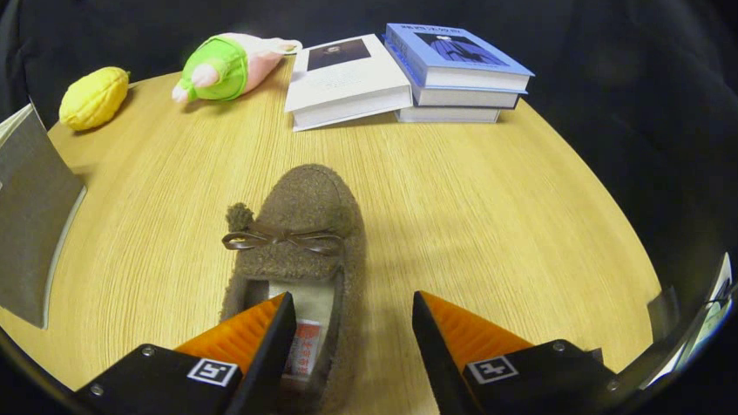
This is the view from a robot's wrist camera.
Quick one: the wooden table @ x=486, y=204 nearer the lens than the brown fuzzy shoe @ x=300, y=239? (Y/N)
N
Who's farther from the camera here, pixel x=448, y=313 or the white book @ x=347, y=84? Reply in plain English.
That would be the white book @ x=347, y=84.
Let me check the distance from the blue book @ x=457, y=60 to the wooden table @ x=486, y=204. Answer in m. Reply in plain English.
Best guess: 0.213 meters.
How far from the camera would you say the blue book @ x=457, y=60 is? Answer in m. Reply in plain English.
0.310 meters.
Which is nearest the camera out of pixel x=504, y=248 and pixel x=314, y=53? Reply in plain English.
pixel x=504, y=248
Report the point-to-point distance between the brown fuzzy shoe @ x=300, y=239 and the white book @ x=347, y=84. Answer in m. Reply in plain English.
0.278 meters or so.
